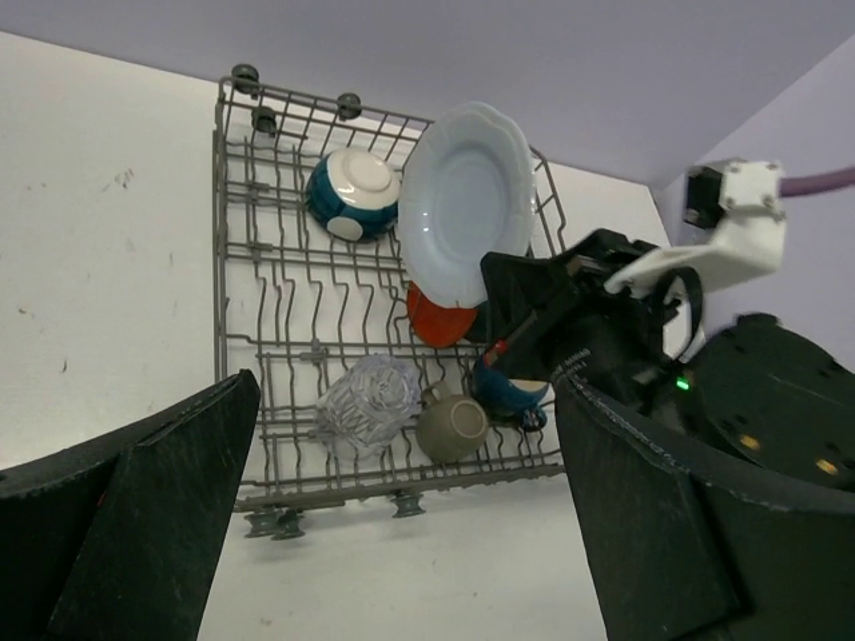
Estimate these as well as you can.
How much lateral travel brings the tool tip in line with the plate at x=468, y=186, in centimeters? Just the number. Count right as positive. 3.4
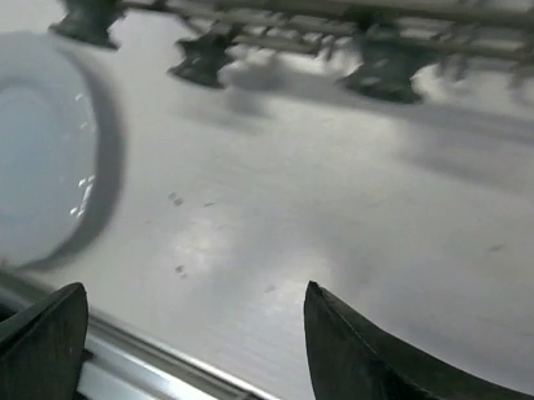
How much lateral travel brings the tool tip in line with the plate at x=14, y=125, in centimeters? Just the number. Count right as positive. -12.8
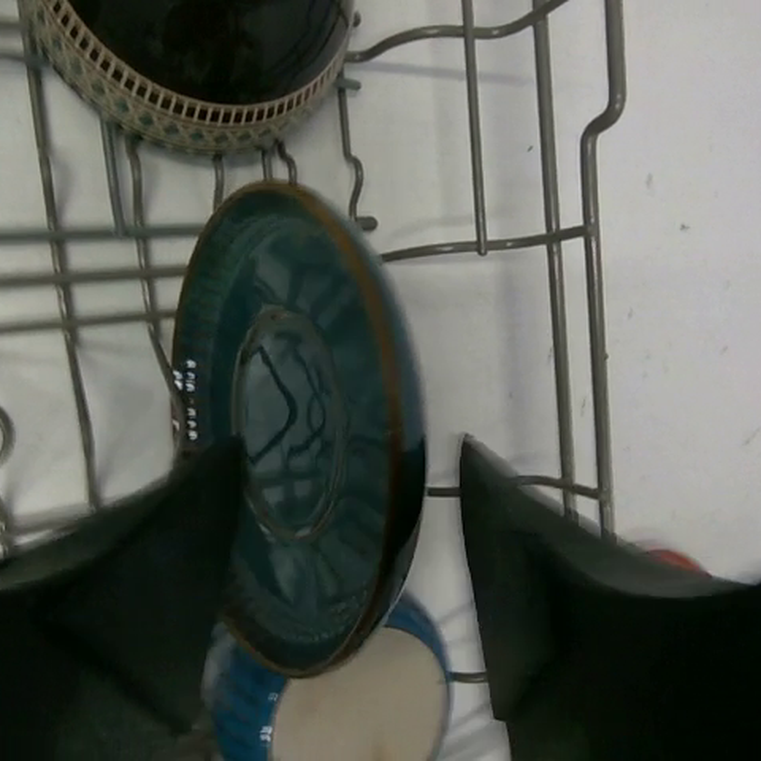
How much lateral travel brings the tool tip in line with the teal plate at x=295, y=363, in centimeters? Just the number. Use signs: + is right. -1.4
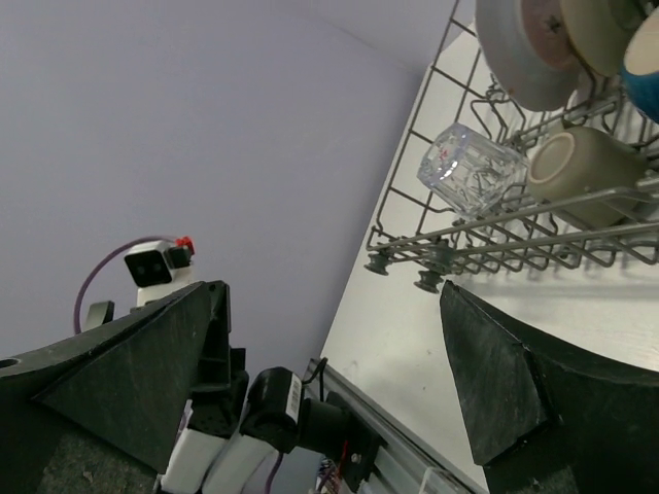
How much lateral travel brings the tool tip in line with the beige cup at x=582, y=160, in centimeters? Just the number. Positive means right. 16.4
